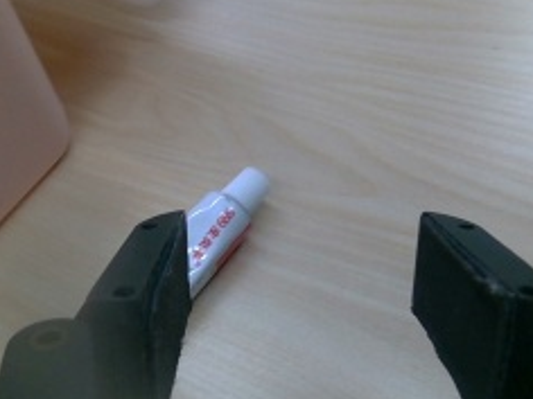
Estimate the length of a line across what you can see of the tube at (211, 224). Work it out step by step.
True size ≈ 2.2 cm
Edge pixels: (192, 209), (238, 245)
Apparent size = √((238 - 192)² + (245 - 209)²) = 58 px
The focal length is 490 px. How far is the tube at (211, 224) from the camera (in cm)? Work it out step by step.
Depth = focal length · true size / apparent size = 490 · 2.2 / 58 = 18.6 cm
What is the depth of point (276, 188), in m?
0.207
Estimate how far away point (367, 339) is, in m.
0.167
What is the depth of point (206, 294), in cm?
18.2
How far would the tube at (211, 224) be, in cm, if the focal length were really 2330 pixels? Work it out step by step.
Depth = focal length · true size / apparent size = 2330 · 2.2 / 58 = 88.4 cm
